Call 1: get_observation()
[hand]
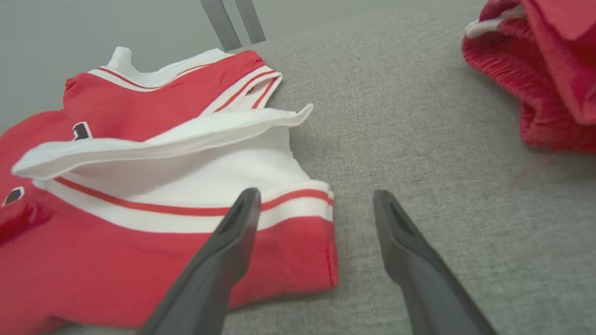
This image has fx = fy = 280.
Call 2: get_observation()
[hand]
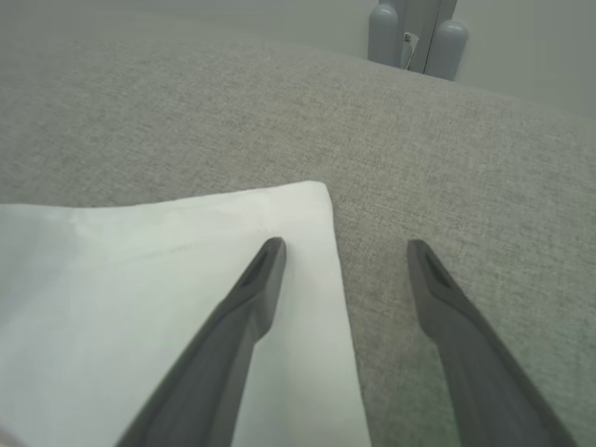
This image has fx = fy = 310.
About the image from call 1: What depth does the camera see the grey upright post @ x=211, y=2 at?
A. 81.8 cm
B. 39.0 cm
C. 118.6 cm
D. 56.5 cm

D. 56.5 cm

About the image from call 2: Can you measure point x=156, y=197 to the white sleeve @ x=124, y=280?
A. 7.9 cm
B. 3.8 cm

B. 3.8 cm

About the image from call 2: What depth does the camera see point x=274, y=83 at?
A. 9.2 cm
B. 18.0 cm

B. 18.0 cm

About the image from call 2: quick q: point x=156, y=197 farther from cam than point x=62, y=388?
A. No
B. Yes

B. Yes

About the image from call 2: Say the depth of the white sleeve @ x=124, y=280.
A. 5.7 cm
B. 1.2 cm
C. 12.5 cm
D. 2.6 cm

C. 12.5 cm

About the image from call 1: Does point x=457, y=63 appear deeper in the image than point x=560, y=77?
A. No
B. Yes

B. Yes

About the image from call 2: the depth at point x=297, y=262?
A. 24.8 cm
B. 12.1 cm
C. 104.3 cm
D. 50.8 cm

B. 12.1 cm

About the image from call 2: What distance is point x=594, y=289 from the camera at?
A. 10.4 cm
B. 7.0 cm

A. 10.4 cm

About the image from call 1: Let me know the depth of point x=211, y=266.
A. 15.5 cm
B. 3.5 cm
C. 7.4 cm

C. 7.4 cm

